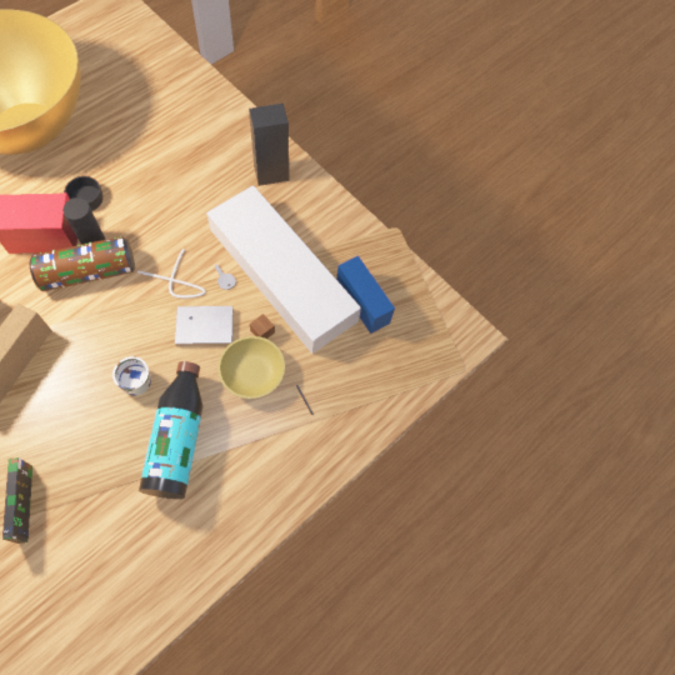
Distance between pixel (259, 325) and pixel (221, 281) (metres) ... 0.10 m
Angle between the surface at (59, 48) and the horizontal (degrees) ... 69 deg
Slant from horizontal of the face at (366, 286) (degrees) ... 0 deg
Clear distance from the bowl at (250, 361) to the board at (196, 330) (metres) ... 0.01 m
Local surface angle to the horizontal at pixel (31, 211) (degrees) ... 0 deg
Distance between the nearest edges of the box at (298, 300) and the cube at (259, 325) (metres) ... 0.02 m
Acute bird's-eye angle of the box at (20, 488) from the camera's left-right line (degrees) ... 82 deg
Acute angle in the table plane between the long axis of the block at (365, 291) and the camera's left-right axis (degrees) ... 59 deg
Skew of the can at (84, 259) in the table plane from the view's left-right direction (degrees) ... 16 deg
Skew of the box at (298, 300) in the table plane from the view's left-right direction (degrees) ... 52 deg
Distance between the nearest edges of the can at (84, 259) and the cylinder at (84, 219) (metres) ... 0.01 m
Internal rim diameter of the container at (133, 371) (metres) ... 0.04 m
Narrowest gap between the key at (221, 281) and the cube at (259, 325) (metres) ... 0.07 m
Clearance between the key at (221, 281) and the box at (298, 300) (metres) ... 0.02 m
